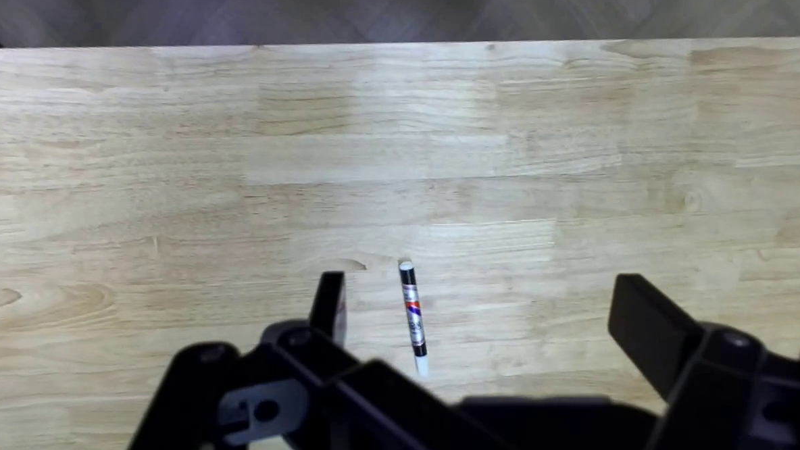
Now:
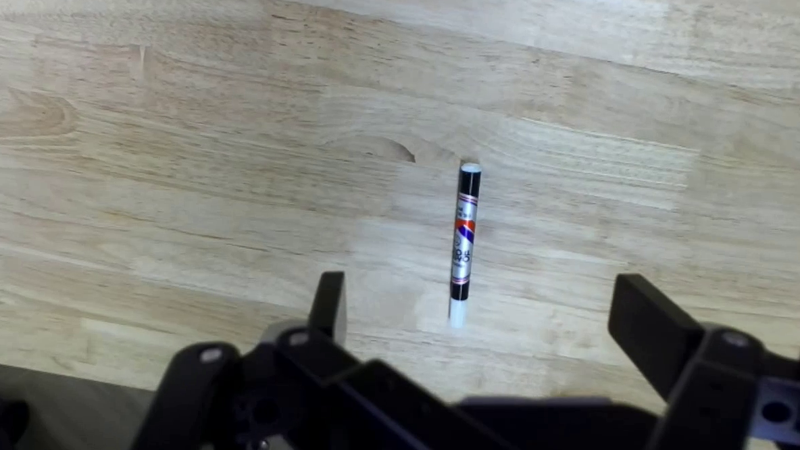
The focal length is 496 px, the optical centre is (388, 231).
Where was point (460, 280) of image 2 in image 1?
[418, 343]
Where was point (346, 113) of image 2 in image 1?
[310, 248]
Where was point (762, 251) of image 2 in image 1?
[617, 272]
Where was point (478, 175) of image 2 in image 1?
[412, 270]
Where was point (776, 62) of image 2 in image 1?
[587, 154]
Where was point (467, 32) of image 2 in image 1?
[381, 179]
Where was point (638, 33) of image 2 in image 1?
[493, 156]
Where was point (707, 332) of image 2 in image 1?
on the gripper
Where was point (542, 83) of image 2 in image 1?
[439, 199]
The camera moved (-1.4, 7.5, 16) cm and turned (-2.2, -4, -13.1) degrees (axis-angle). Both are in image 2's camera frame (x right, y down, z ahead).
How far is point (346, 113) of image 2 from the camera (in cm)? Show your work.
Same point in image 1: (310, 248)
Lens distortion: small
With the camera's turn undone = (310, 248) rotated by (2.2, 4, 13.1) degrees = (345, 215)
Parallax in y = 215 − 113 = 102 px
Pixels from centre = 215 − 231 = -16 px
Depth = (focal length × move down − pixels from centre × move ahead) / parallax = (496 × 7.5 − (-16) × 16) / 102 = (3720 − (-256)) / 102 = 3976 / 102 = 39.0 cm
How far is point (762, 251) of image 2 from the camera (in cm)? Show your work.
Same point in image 1: (617, 272)
Lens distortion: small
With the camera's turn undone = (617, 272) rotated by (2.2, 4, 13.1) degrees = (645, 310)
Parallax in x = 645 − 762 = -117 px
Pixels from centre = 645 − 388 = 257 px
Depth = (focal length × move right − pixels from centre × move ahead) / parallax = (496 × (-1.4) − 257 × 16) / (-117) = (-694.4 − 4112) / (-117) = -4806.4 / (-117) = 41.1 cm
